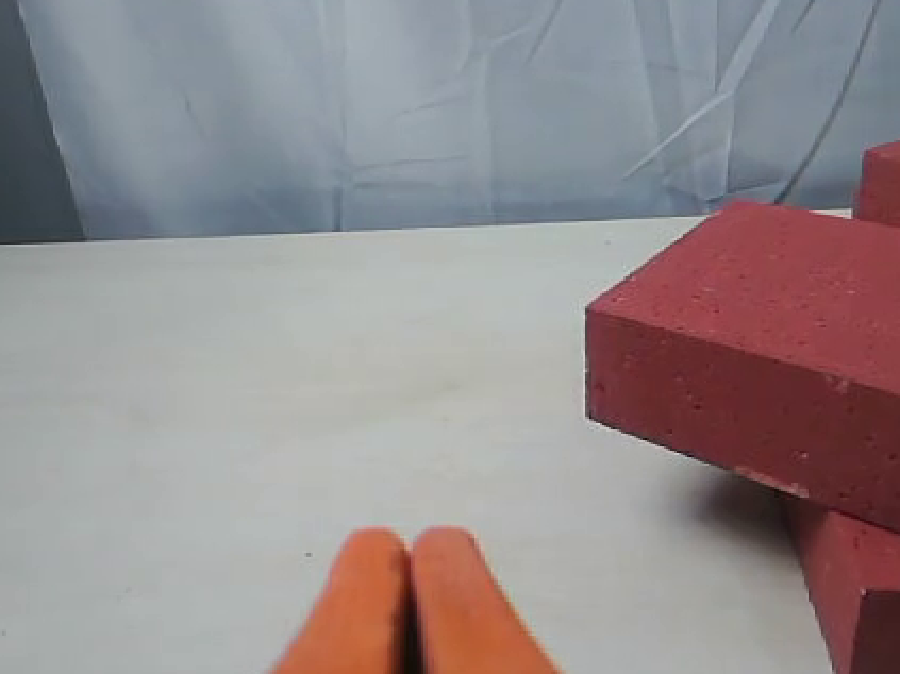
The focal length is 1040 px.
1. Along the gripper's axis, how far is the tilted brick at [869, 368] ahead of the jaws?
0.186 meters
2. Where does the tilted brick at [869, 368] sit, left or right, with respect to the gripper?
right
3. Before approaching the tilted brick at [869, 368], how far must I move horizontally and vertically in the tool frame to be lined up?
right: 0.137 meters; down: 0.047 meters
